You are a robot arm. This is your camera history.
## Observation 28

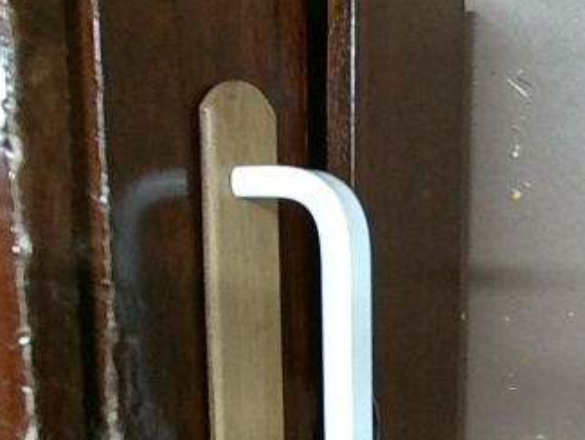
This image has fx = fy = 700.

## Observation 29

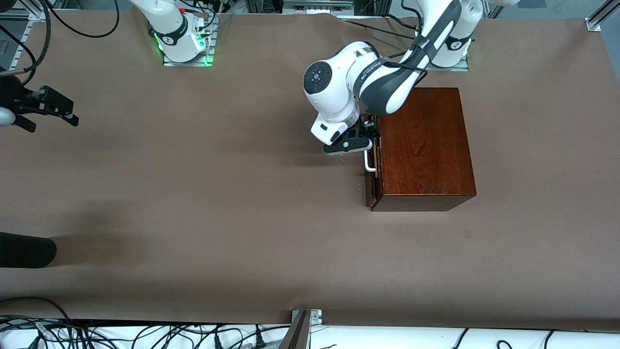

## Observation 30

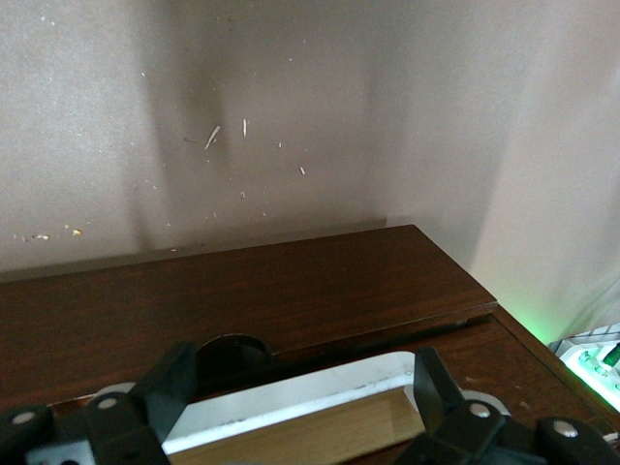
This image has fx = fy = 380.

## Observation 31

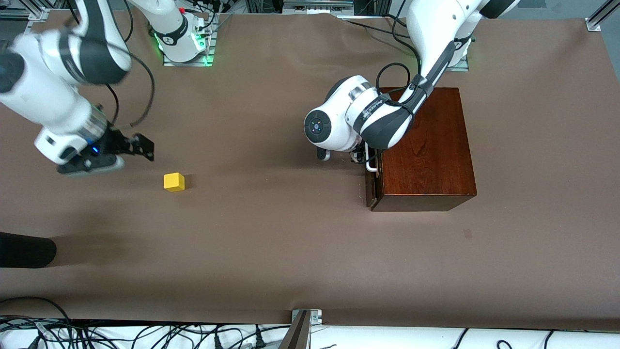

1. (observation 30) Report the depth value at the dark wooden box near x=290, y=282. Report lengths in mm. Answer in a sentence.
The estimated depth of the dark wooden box near x=290, y=282 from the camera is 231 millimeters.
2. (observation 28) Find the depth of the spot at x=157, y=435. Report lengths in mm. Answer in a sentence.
The camera is separated from the spot at x=157, y=435 by 149 millimeters.
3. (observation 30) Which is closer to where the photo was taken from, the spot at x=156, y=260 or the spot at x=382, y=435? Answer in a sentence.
In the comparison between the spot at x=156, y=260 and the spot at x=382, y=435, the closer to the camera is the spot at x=382, y=435.
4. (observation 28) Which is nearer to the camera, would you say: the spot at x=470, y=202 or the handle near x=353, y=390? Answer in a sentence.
Between the spot at x=470, y=202 and the handle near x=353, y=390, the one more in the foreground is the handle near x=353, y=390.
